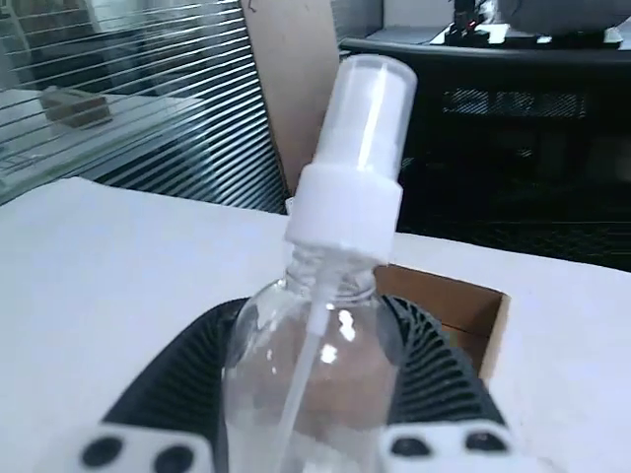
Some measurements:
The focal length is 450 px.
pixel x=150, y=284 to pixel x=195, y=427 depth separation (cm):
40
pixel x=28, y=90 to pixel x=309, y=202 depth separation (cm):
64
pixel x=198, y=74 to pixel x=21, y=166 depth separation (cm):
32
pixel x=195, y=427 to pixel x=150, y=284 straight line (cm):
43
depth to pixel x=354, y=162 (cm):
10
